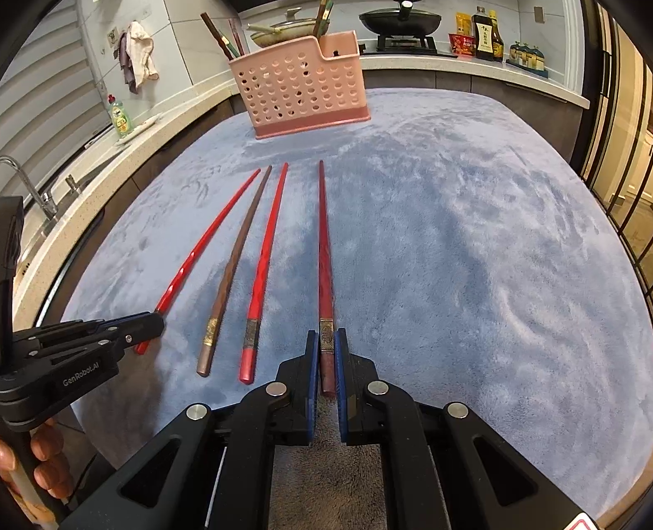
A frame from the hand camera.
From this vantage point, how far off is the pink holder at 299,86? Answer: 29 cm
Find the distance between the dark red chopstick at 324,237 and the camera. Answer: 19 cm
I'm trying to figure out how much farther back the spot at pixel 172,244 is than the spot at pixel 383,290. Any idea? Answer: 9 cm
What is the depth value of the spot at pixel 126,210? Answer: 35 cm
